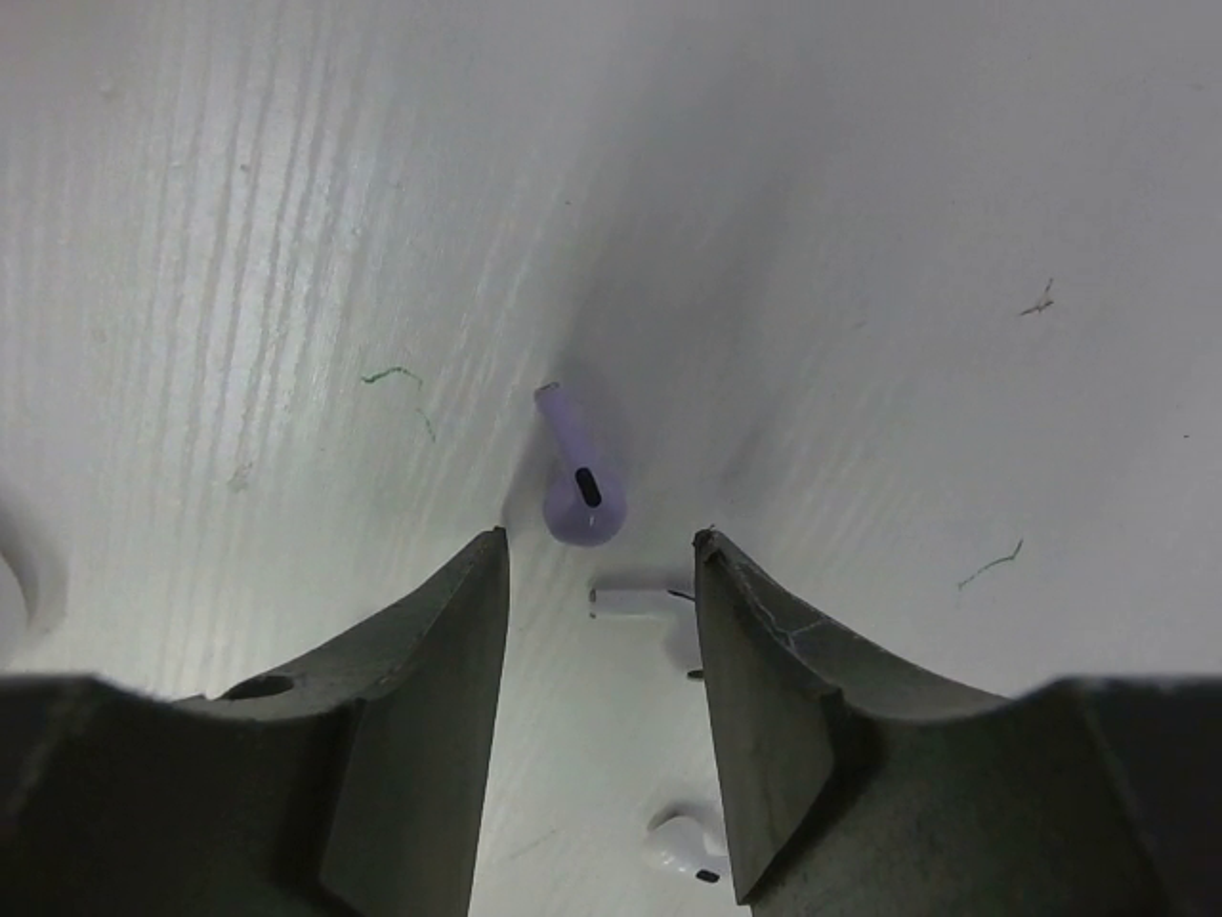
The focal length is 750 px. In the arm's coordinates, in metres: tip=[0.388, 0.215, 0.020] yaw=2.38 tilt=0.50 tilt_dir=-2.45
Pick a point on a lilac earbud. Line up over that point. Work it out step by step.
Lilac earbud: pixel (583, 505)
Where the gripper would land: (600, 531)
Offset right in the image ~ -0.003 m
Offset up in the image ~ 0.006 m
Image right, in the arm's axes = (cos(yaw), sin(yaw)) = (cos(2.38), sin(2.38)) = (-0.724, 0.690)
Image up, in the arm's axes = (-sin(yaw), cos(yaw)) = (-0.690, -0.724)
Move = offset right * image right + offset up * image up = -0.003 * (-0.724, 0.690) + 0.006 * (-0.690, -0.724) = (-0.002, -0.006) m
New position = tip + move = (0.388, 0.215) + (-0.002, -0.006) = (0.386, 0.209) m
Length of the move = sqrt((-0.002)**2 + (-0.006)**2) = 0.006 m
Already lined up (within 0.02 m)? 0.006 < 0.02, so yes
